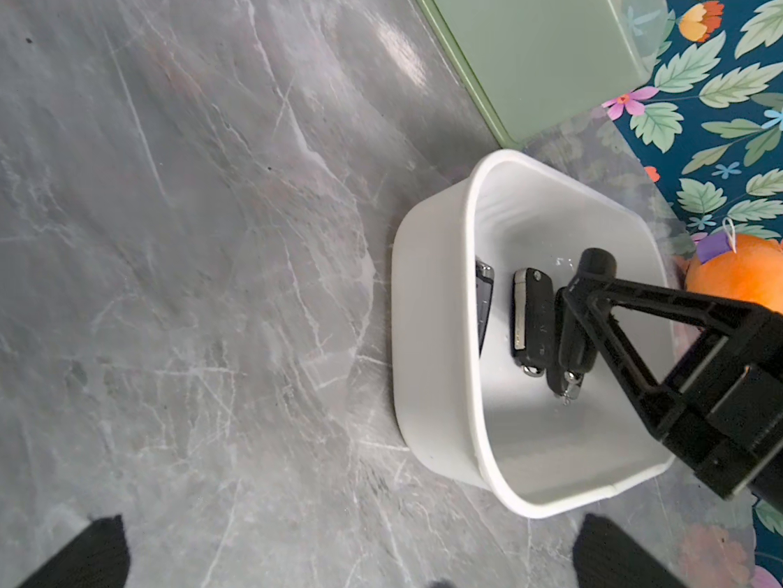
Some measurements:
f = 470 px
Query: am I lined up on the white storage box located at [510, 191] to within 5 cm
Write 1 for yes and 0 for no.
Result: 0
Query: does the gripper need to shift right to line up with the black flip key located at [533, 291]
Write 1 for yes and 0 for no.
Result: 1
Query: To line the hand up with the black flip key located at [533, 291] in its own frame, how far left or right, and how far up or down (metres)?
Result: right: 0.117 m, down: 0.065 m
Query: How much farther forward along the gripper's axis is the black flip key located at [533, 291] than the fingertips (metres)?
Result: 0.216 m
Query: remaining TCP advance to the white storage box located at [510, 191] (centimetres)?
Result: 19.7 cm
